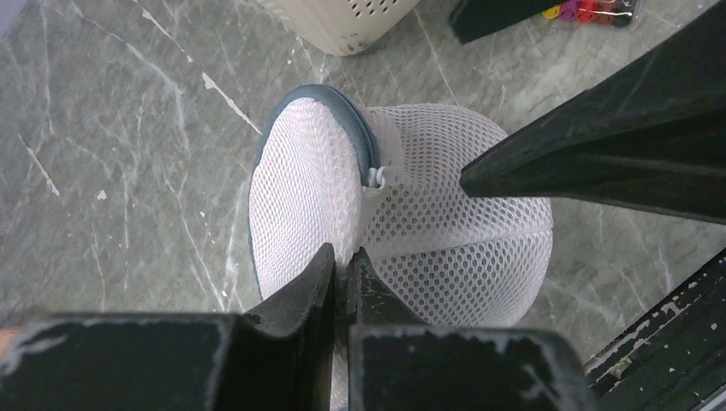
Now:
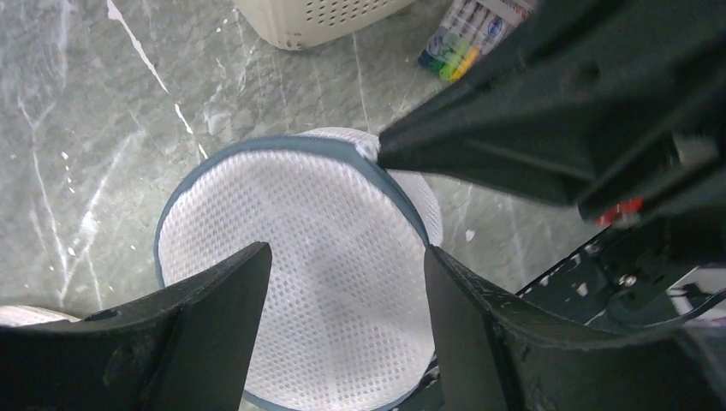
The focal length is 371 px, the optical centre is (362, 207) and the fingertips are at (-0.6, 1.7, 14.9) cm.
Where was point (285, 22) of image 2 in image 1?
[336, 27]
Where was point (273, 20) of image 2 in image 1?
[324, 30]
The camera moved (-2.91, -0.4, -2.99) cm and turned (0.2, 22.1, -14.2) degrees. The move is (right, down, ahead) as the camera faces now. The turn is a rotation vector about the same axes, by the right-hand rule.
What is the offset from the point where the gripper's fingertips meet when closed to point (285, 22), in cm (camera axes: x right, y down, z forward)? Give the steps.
Match in image 1: (336, 27)
Lens distortion: small
Corrected for the turn = (336, 27) rotated by (-0.2, -22.1, 14.2) degrees = (234, -6)
Shift in x = 234 - 285 = -51 px
Pixels from centre = 234 - 362 = -128 px
Depth = (focal length * move right - pixels from centre * move ahead) / shift = (371 * (-2.91) - (-128) * (-2.99)) / (-51) = (-1079.61 - 382.72) / (-51) = -1462.33 / (-51) = 28.7 cm
Right of the camera ~ -6.0 cm
Down from the camera ~ -14.5 cm
Offset = (right, down, depth) - fingertips = (-6.0, -14.5, 28.7) - (-0.6, 1.7, 14.9) = (-5.4, -16.2, 13.8) cm
Between the fingers? no
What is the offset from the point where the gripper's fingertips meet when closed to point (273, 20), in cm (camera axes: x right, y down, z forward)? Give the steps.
Match in image 1: (324, 30)
Lens distortion: small
Corrected for the turn = (324, 30) rotated by (-0.2, -22.1, 14.2) degrees = (219, -9)
Shift in x = 219 - 273 = -54 px
Pixels from centre = 219 - 362 = -143 px
Depth = (focal length * move right - pixels from centre * move ahead) / shift = (371 * (-2.91) - (-143) * (-2.99)) / (-54) = (-1079.61 - 427.57) / (-54) = -1507.18 / (-54) = 27.9 cm
Right of the camera = (x - centre x) * depth / focal length = (273 - 362) * 27.9 / 371 = -6.7 cm
Down from the camera = (y - centre y) * depth / focal length = (20 - 207) * 27.9 / 371 = -14.1 cm
Offset = (right, down, depth) - fingertips = (-6.7, -14.1, 27.9) - (-0.6, 1.7, 14.9) = (-6.1, -15.8, 13.0) cm
Between the fingers? no
